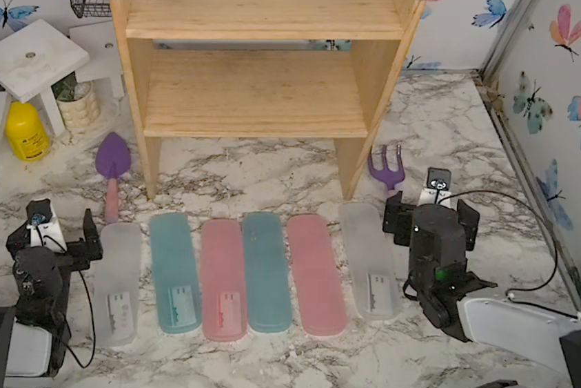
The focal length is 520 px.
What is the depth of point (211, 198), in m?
1.02
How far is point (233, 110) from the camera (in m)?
0.89
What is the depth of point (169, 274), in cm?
92.3
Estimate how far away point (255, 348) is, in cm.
84.9
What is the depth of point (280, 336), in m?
0.86
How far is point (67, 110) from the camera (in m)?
1.07
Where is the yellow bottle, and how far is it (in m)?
(26, 132), 0.994 m
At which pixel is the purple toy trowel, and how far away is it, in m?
(113, 154), 1.094 m
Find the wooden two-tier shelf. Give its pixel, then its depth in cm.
(168, 3), 73.0 cm
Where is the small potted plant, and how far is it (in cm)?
(77, 101), 106.5 cm
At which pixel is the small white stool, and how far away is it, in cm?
(29, 63), 94.2 cm
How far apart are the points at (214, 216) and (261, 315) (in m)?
0.21
